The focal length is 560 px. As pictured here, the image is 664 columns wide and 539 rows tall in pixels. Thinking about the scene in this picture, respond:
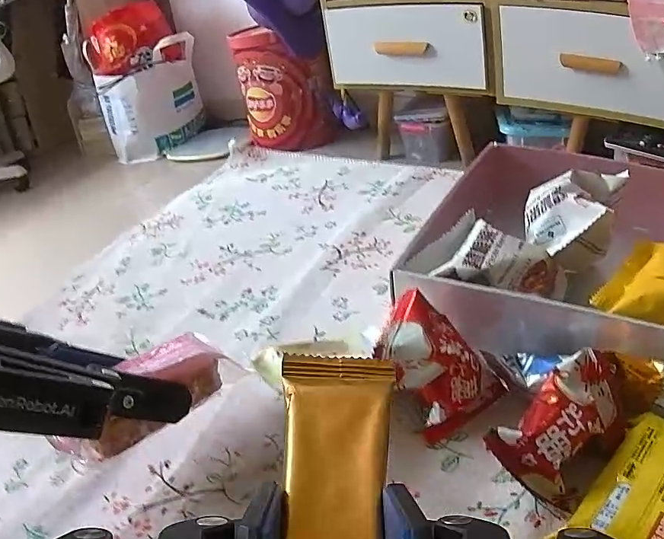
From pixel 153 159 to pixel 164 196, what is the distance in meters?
0.350

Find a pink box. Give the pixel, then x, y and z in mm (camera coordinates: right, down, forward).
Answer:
[630,326], at (131, 21, 224)

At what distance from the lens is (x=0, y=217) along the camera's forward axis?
1675 millimetres

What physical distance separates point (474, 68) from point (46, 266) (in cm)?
109.9

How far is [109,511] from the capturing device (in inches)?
9.35

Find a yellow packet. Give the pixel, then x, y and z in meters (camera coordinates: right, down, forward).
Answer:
[649, 494], at (0.119, 0.079, 0.174)

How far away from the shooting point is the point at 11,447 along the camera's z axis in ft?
0.925

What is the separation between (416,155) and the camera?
1.363 metres

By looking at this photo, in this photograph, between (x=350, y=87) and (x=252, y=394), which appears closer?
(x=252, y=394)

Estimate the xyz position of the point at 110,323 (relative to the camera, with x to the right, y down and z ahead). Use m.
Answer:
(-0.156, 0.035, 0.377)

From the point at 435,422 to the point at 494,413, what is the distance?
1.23 inches

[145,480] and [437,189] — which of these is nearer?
[145,480]

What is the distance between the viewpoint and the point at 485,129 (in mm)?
1271

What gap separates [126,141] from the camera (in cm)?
173.7

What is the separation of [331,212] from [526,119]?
889 millimetres

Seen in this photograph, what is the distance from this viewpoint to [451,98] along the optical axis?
1210 millimetres

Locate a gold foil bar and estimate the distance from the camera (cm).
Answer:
(337, 471), 13.1 cm

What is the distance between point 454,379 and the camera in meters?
0.239

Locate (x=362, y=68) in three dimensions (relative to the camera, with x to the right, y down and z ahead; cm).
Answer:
(6.9, -46.4, 124.1)

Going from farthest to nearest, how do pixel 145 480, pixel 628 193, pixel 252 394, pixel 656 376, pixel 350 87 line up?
pixel 350 87
pixel 628 193
pixel 252 394
pixel 145 480
pixel 656 376
